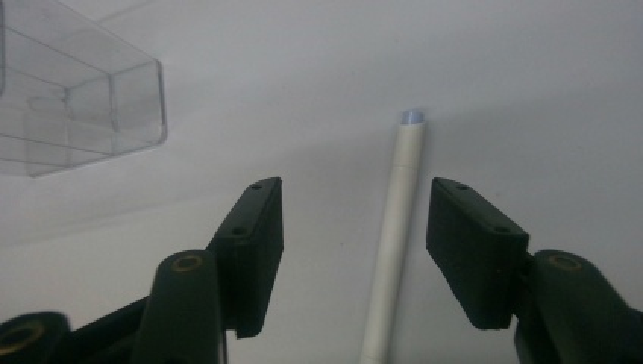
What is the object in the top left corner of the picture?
It is a clear plastic box or container, partly cut off by the edge.
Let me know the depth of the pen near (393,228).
161 millimetres
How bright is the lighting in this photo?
Rather dim
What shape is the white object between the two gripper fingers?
Long, thin and rod-like
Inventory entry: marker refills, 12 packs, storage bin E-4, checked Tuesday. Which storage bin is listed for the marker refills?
The marker refills are listed in storage bin E-4.
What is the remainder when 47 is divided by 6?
The remainder is 5, because 6 times 7 is 42.
